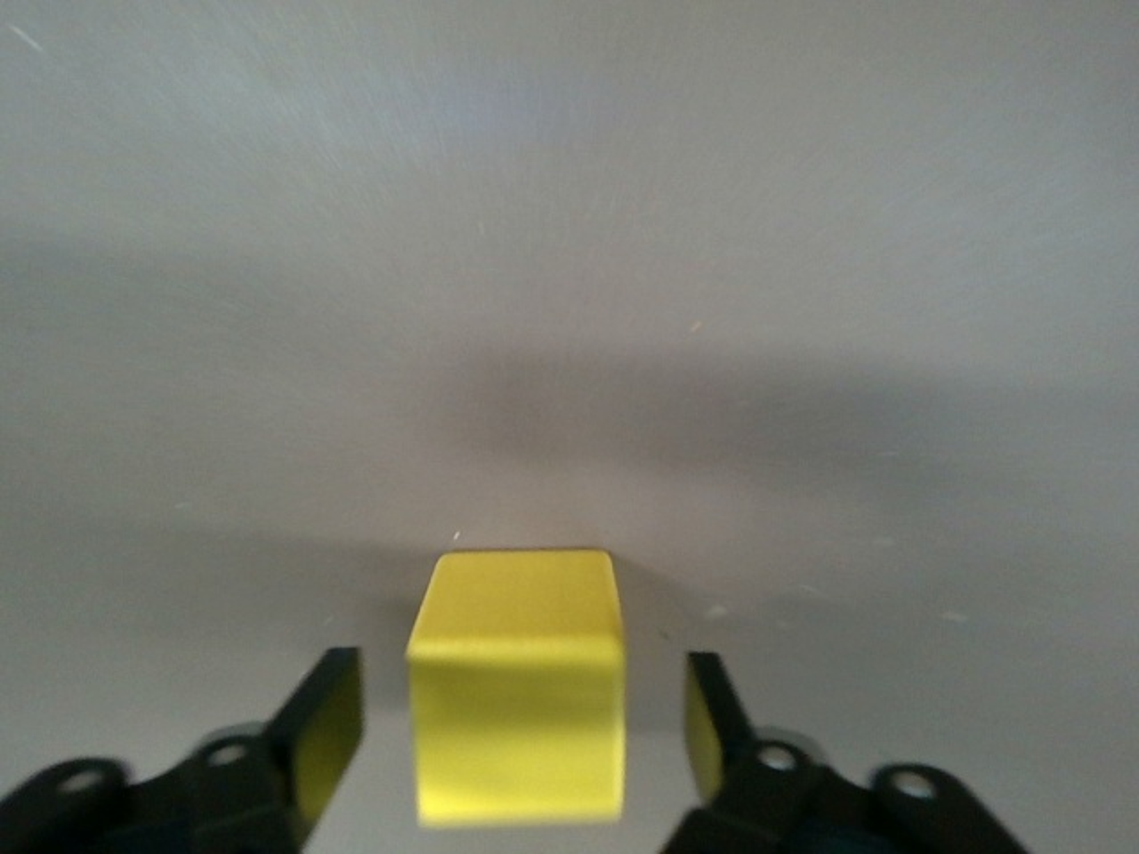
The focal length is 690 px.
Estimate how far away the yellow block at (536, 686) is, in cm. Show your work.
Actual size ≈ 5.0 cm
Opposite edges: (409, 691), (624, 683)
Apparent size = √((624 − 409)² + (691 − 683)²) = 215 px
Distance = focal length × actual size / apparent size = 690 × 5.0 / 215 = 16.0 cm
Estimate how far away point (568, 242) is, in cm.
18.3
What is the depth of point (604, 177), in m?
0.179
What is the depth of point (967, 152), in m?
0.179
